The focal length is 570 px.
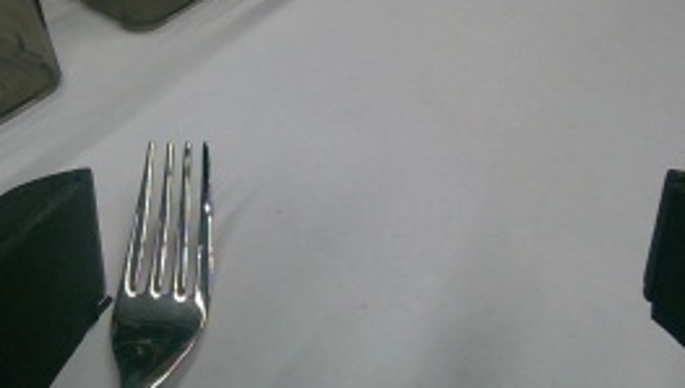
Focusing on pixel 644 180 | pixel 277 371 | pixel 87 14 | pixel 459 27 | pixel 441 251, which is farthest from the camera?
pixel 459 27

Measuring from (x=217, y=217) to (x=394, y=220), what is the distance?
5.5 centimetres

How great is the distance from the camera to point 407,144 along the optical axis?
20.1cm

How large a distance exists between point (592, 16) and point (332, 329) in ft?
0.68

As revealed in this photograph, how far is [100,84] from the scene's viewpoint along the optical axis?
203mm

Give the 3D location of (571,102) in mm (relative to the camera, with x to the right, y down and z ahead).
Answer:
(91, -36, 225)

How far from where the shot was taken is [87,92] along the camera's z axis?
7.87 inches

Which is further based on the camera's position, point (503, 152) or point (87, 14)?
point (87, 14)

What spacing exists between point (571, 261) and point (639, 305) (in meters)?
0.02

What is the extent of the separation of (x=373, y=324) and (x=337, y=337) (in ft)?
0.04

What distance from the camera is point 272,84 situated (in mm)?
213

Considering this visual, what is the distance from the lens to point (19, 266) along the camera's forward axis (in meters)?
0.07

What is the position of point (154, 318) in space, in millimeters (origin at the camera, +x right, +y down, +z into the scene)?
(-49, 32, 147)

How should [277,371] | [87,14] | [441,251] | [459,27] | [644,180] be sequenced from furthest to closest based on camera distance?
[459,27] > [87,14] > [644,180] > [441,251] > [277,371]

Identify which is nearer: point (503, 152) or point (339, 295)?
point (339, 295)

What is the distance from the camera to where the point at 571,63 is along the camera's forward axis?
24.3 cm

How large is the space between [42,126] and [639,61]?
0.798ft

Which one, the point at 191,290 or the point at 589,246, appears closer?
the point at 191,290

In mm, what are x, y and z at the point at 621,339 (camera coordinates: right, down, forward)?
(76, 40, 161)

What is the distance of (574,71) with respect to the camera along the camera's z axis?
0.24 meters

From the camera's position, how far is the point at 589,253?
17.8cm

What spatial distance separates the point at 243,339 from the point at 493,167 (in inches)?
4.07

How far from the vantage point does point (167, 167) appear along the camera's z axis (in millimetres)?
180
